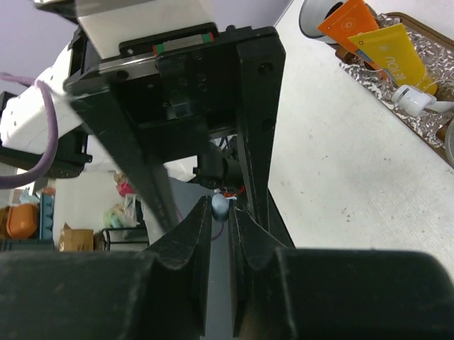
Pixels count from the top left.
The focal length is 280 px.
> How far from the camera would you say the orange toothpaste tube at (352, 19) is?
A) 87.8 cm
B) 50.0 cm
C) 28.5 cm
C
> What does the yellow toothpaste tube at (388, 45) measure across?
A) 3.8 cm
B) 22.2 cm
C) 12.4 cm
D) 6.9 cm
A
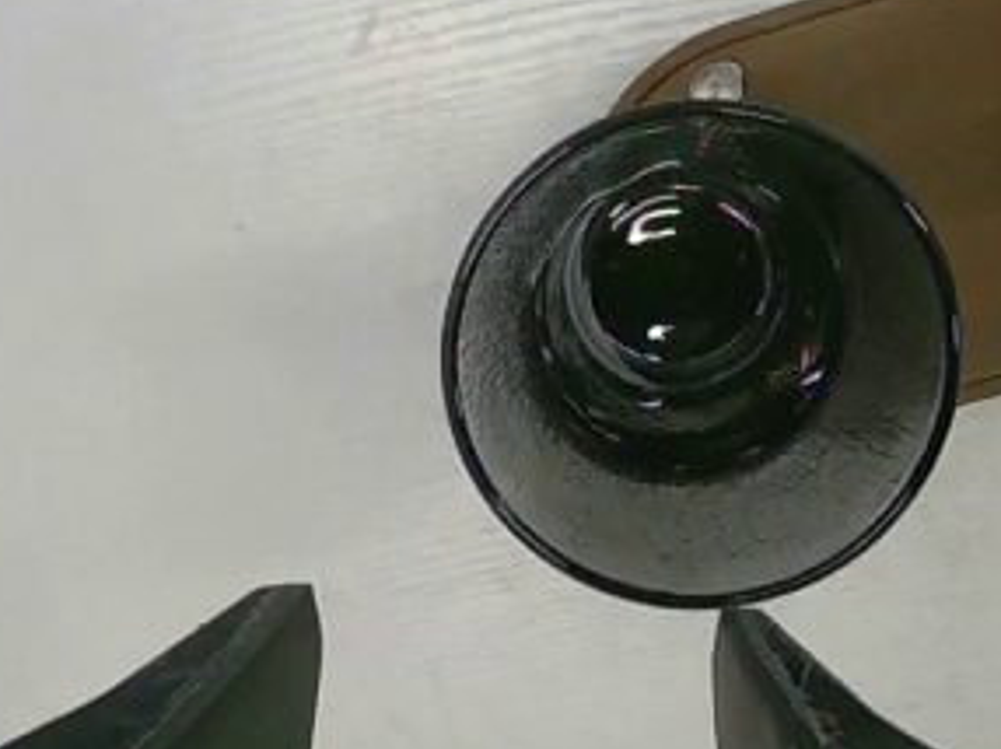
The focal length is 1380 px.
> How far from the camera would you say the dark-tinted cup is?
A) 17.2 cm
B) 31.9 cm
B
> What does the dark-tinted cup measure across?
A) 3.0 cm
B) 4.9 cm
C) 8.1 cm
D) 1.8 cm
C
